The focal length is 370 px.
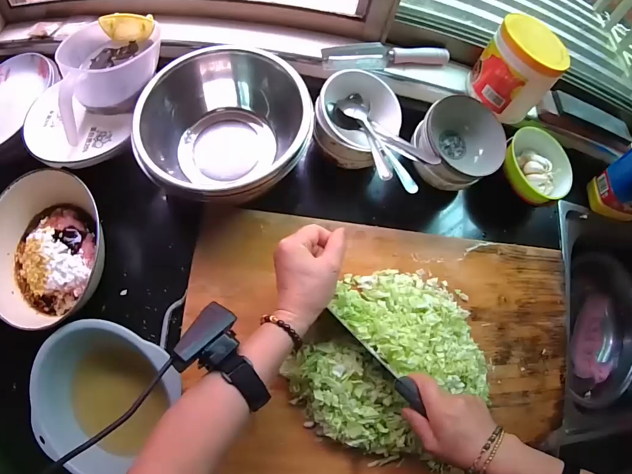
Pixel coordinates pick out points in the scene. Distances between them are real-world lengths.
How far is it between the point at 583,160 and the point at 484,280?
17.23 inches

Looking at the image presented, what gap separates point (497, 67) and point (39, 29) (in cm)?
74.8

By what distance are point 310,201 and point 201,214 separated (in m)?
0.19

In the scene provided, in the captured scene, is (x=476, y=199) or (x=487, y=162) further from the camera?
(x=476, y=199)

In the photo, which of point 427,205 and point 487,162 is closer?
point 487,162

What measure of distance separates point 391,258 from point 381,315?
8.1cm

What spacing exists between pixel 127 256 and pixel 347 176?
1.167 feet

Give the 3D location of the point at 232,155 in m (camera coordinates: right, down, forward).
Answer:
(-0.124, -0.120, 0.531)

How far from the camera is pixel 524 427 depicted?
421 millimetres

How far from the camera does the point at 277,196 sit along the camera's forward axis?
586mm

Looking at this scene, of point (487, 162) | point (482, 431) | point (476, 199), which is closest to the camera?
point (482, 431)

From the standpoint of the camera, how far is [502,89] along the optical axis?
43.0 cm

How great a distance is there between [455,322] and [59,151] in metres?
0.56

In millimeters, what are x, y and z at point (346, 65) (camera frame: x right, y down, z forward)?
(41, -234, 469)

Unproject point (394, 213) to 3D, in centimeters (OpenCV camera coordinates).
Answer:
(12.9, -3.8, 60.1)

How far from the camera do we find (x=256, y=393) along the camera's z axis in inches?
11.80

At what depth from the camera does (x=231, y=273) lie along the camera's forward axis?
44.2cm

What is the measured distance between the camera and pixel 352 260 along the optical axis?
0.47 m

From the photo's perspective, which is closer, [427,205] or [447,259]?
[447,259]

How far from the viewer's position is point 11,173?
0.40 metres

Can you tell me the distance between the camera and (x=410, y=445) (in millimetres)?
386

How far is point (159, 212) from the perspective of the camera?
1.562 feet

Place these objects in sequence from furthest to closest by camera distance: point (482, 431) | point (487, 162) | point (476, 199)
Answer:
point (476, 199) > point (487, 162) > point (482, 431)
